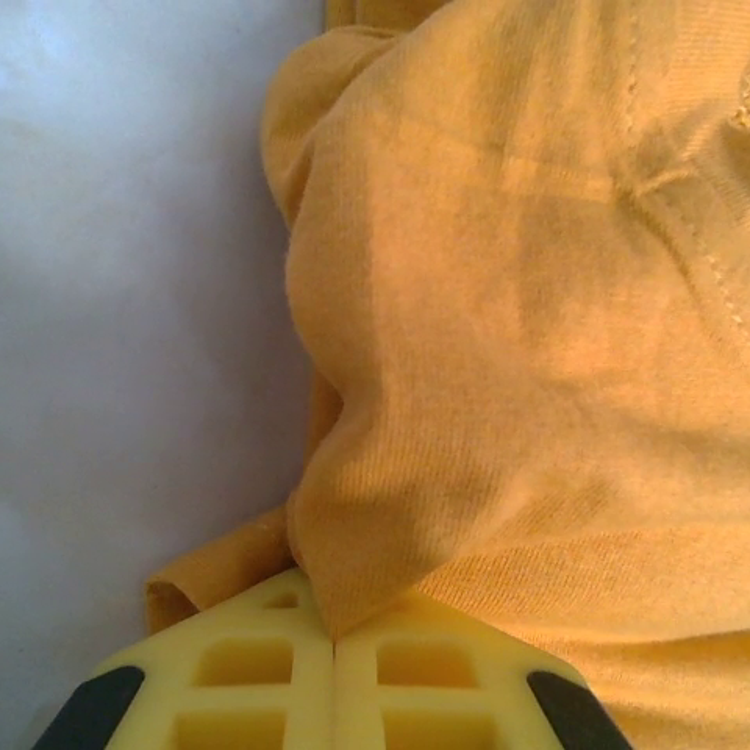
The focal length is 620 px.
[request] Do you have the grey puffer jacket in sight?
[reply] Nope.
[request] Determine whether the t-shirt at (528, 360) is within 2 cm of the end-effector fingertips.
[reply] Nope.
